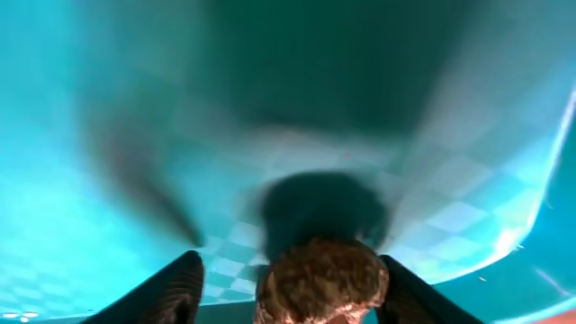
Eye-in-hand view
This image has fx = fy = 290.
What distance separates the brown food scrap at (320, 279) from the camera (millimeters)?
Estimated at 67 millimeters.

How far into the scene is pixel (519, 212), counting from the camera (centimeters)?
I'd say 8.0 centimeters.

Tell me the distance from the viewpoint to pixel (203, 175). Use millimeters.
I'd say 75 millimeters.

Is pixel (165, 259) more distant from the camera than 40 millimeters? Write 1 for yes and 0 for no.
1

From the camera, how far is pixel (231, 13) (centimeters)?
I'd say 4.9 centimeters.

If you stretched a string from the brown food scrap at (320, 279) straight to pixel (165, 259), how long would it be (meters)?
I get 0.068 meters.

